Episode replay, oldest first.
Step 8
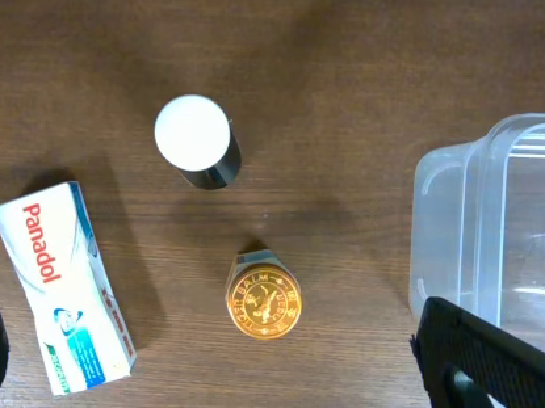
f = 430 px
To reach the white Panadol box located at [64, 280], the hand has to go left.
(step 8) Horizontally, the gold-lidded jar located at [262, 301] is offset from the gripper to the right.
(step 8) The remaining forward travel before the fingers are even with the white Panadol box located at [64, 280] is 4.9 in.
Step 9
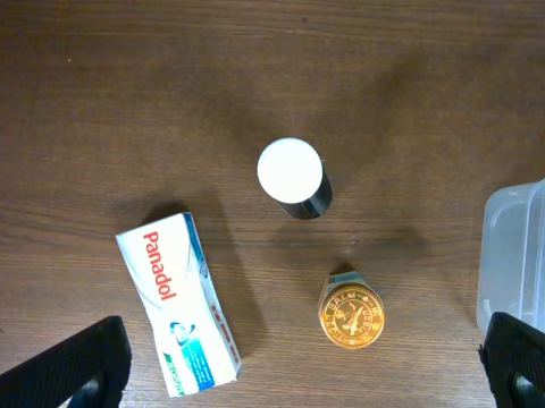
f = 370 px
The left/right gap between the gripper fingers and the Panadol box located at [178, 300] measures 3.5 in left.
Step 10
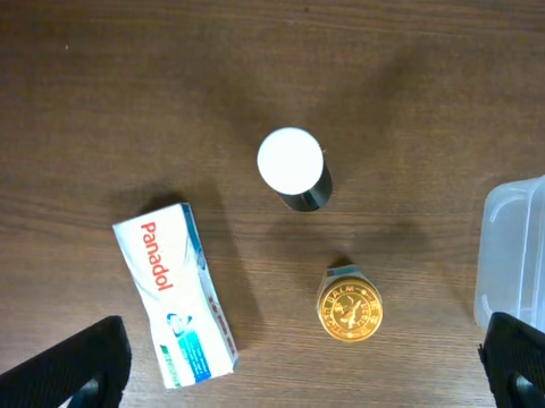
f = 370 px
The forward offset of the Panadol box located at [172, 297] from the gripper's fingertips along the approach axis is 4.8 in.
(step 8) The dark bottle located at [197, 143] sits 3.6 in from the gripper's fingertips.
